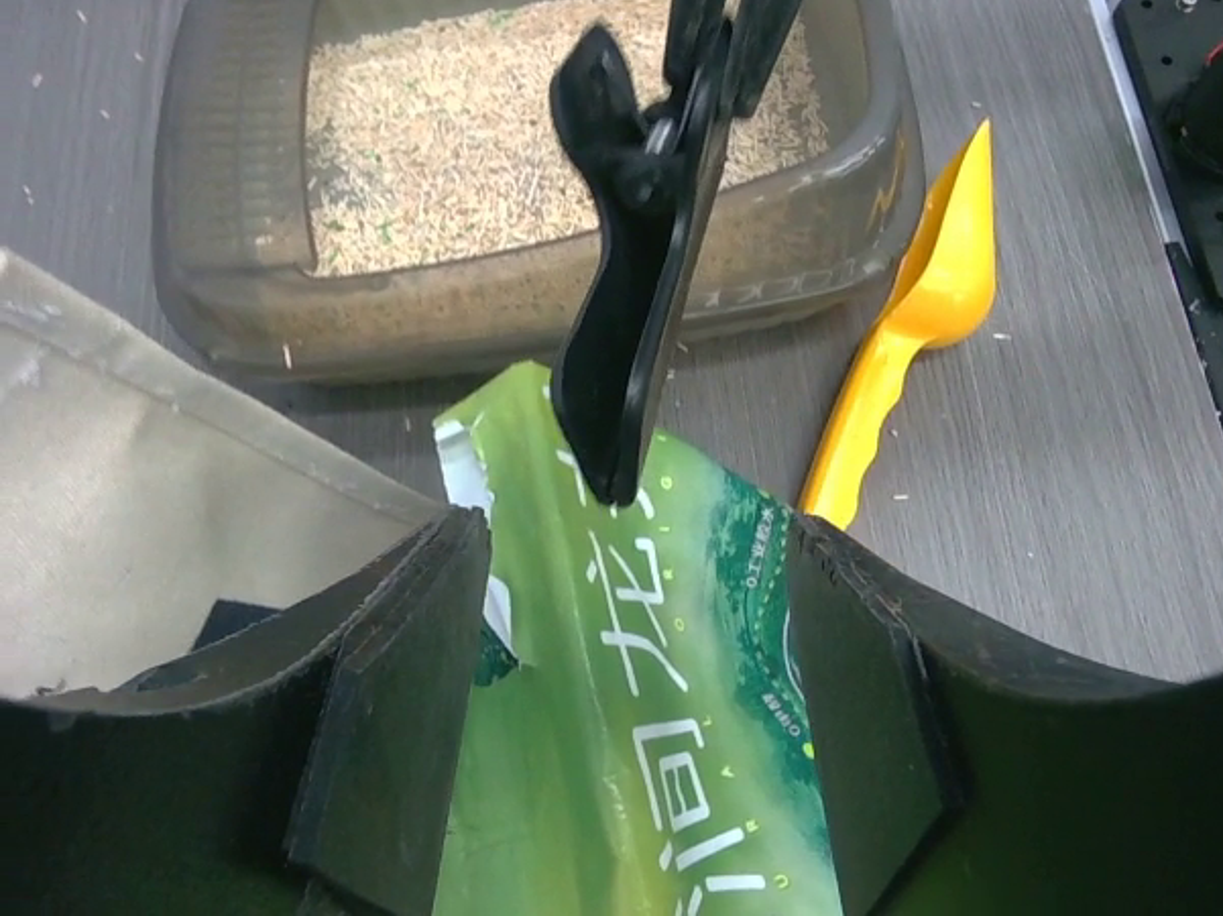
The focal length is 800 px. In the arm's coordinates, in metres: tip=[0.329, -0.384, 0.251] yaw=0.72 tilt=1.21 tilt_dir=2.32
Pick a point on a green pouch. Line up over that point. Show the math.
Green pouch: pixel (635, 774)
Where the gripper would land: (635, 529)
Error right in the picture ≈ -0.003 m
Error up in the picture ≈ -0.045 m
Picture right, in the arm's axes = (cos(yaw), sin(yaw)) = (cos(0.72), sin(0.72)) = (0.752, 0.659)
Picture up, in the arm's axes = (-sin(yaw), cos(yaw)) = (-0.659, 0.752)
Move = error right * picture right + error up * picture up = -0.003 * (0.752, 0.659) + (-0.045) * (-0.659, 0.752) = (0.027, -0.036) m
Target = tip + move = (0.329, -0.384) + (0.027, -0.036) = (0.356, -0.420) m
Distance to move = sqrt(0.027^2 + (-0.036)^2) = 0.045 m
Lined up already (within 0.02 m)? 0.045 >= 0.02, so no
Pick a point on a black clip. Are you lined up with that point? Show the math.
Black clip: pixel (648, 163)
Where the gripper would land: (635, 529)
Error right in the picture ≈ 0.006 m
Error up in the picture ≈ 0.040 m
Picture right, in the arm's axes = (cos(yaw), sin(yaw)) = (cos(0.72), sin(0.72)) = (0.752, 0.659)
Picture up, in the arm's axes = (-sin(yaw), cos(yaw)) = (-0.659, 0.752)
Move = error right * picture right + error up * picture up = 0.006 * (0.752, 0.659) + 0.040 * (-0.659, 0.752) = (-0.022, 0.034) m
Target = tip + move = (0.329, -0.384) + (-0.022, 0.034) = (0.307, -0.350) m
Distance to move = sqrt((-0.022)^2 + 0.034^2) = 0.040 m
Lined up (within 0.02 m)? 0.040 >= 0.02, so no
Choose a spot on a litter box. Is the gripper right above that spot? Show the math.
Litter box: pixel (806, 235)
Where the gripper would land: (635, 529)
Error right in the picture ≈ 0.057 m
Error up in the picture ≈ 0.148 m
Picture right, in the arm's axes = (cos(yaw), sin(yaw)) = (cos(0.72), sin(0.72)) = (0.752, 0.659)
Picture up, in the arm's axes = (-sin(yaw), cos(yaw)) = (-0.659, 0.752)
Move = error right * picture right + error up * picture up = 0.057 * (0.752, 0.659) + 0.148 * (-0.659, 0.752) = (-0.055, 0.149) m
Target = tip + move = (0.329, -0.384) + (-0.055, 0.149) = (0.274, -0.235) m
Distance to move = sqrt((-0.055)^2 + 0.149^2) = 0.159 m
Lined up (within 0.02 m)? 0.159 >= 0.02, so no
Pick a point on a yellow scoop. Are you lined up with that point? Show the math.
Yellow scoop: pixel (943, 296)
Where the gripper would land: (635, 529)
Error right in the picture ≈ 0.122 m
Error up in the picture ≈ 0.143 m
Picture right, in the arm's axes = (cos(yaw), sin(yaw)) = (cos(0.72), sin(0.72)) = (0.752, 0.659)
Picture up, in the arm's axes = (-sin(yaw), cos(yaw)) = (-0.659, 0.752)
Move = error right * picture right + error up * picture up = 0.122 * (0.752, 0.659) + 0.143 * (-0.659, 0.752) = (-0.002, 0.188) m
Target = tip + move = (0.329, -0.384) + (-0.002, 0.188) = (0.327, -0.196) m
Distance to move = sqrt((-0.002)^2 + 0.188^2) = 0.188 m
Lined up (within 0.02 m)? 0.188 >= 0.02, so no
